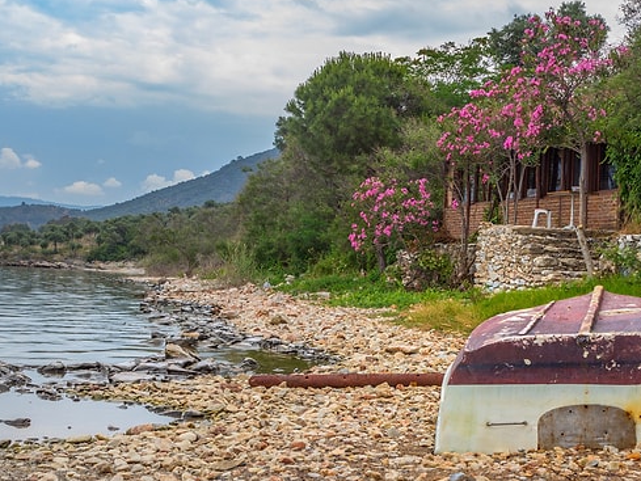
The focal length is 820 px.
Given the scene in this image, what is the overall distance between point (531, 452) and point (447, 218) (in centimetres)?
1854

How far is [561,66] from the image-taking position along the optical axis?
15006mm

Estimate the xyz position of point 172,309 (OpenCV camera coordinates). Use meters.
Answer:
(-4.13, 1.94, 22.81)

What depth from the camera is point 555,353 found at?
18.3ft

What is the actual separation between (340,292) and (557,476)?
1740 centimetres

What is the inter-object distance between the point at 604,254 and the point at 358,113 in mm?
15579

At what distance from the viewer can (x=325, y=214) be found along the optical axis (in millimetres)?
29499

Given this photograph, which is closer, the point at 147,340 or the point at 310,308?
the point at 147,340

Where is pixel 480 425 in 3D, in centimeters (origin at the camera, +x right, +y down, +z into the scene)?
(110, 127, 565)

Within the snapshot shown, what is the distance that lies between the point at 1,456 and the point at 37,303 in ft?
64.6

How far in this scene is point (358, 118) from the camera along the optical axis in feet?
93.7

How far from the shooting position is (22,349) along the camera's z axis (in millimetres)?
14171

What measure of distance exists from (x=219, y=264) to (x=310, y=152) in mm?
9873

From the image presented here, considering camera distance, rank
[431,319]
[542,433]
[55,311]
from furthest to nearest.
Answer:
[55,311] > [431,319] > [542,433]

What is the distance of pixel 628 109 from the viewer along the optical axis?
43.4ft

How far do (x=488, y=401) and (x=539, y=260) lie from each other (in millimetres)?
10076

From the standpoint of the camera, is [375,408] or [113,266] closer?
[375,408]

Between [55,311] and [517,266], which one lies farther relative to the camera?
[55,311]

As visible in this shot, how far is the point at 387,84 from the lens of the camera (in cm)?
3081

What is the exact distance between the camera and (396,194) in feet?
72.4

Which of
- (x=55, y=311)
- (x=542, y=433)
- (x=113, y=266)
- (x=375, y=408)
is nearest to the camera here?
(x=542, y=433)

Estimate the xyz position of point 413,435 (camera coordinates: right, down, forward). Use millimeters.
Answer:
(724, 1520, 6374)

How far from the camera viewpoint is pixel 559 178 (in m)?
20.2
